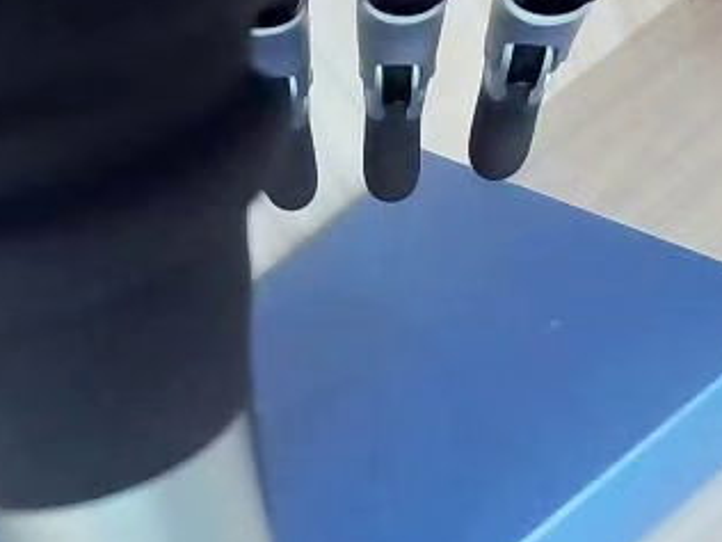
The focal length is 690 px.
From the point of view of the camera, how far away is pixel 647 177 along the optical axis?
0.317 m

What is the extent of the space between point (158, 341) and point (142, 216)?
11 mm

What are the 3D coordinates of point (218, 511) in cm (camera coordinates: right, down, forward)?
(-1.3, 2.2, 6.1)

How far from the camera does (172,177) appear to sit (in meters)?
0.048

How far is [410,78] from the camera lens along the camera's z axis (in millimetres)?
153

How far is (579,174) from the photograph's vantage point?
346 mm

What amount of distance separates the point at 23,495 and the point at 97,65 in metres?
0.035

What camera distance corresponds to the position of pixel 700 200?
0.289m

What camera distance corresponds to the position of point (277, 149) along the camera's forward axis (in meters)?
0.059

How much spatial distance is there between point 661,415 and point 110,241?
17.0 cm

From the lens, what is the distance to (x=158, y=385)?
0.054 m

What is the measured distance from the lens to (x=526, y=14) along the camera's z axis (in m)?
0.127

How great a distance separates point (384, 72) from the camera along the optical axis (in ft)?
0.492

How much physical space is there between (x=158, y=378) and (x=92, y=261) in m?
0.012

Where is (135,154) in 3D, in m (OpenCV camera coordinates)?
(-0.015, -0.008, 0.047)

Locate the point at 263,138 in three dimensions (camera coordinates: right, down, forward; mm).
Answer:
(-8, -10, 55)

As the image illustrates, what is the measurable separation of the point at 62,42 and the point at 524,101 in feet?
0.412
